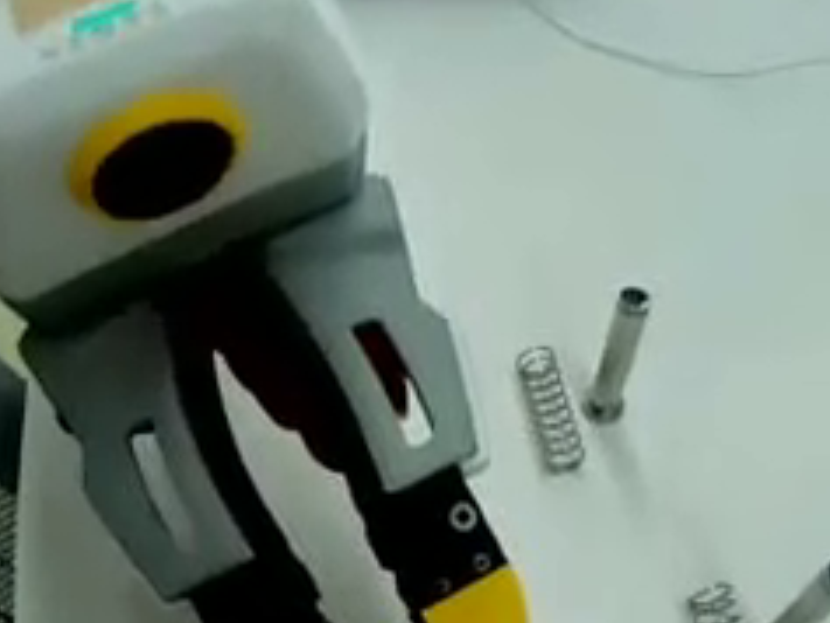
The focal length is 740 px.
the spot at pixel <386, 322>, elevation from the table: 12 centimeters
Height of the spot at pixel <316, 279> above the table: 12 centimeters
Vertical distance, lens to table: 22 centimeters
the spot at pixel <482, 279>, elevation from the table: 0 centimeters
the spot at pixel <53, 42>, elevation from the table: 19 centimeters
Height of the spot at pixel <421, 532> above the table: 9 centimeters
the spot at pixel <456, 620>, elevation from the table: 8 centimeters
